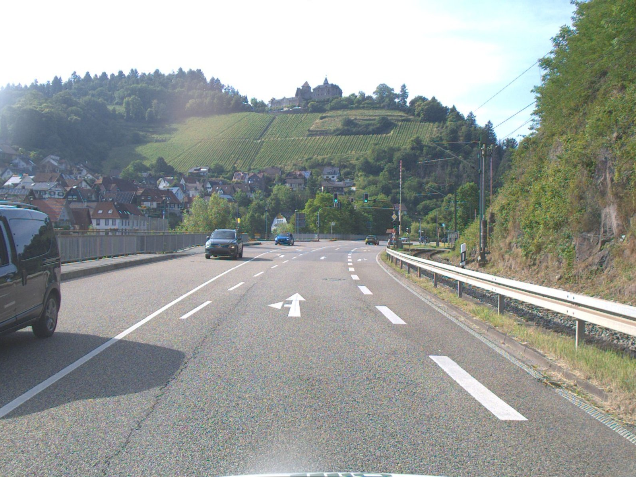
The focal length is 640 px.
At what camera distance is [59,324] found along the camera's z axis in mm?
10285

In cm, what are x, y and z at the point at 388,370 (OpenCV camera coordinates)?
(82, 148, 756)

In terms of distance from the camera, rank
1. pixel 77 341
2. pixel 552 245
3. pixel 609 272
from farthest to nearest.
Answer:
pixel 552 245
pixel 609 272
pixel 77 341

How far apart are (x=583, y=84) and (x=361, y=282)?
57.3ft

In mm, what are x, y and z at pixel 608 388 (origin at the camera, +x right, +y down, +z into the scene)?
(2914, 1439, 6504)

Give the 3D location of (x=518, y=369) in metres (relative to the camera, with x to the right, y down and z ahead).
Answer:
(2.37, 1.48, 7.64)

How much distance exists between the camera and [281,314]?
498 inches

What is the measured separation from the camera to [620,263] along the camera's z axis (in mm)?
21923

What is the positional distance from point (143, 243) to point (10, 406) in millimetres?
31141

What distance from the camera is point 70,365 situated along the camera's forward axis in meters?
7.43

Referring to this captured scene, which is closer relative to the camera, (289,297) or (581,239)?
(289,297)

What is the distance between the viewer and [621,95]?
81.7 ft

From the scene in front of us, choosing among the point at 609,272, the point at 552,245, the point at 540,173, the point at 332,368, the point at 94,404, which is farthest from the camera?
the point at 540,173

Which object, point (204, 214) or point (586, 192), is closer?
point (586, 192)

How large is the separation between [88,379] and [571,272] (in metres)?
22.1

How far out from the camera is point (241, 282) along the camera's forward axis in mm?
20589

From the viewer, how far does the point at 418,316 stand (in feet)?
41.7

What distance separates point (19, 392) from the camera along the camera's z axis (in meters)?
6.13

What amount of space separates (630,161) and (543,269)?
8.01 metres

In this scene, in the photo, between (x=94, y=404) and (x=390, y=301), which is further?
(x=390, y=301)

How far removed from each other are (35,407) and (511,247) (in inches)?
1259

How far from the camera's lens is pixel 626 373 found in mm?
6396

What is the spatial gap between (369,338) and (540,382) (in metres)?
3.20
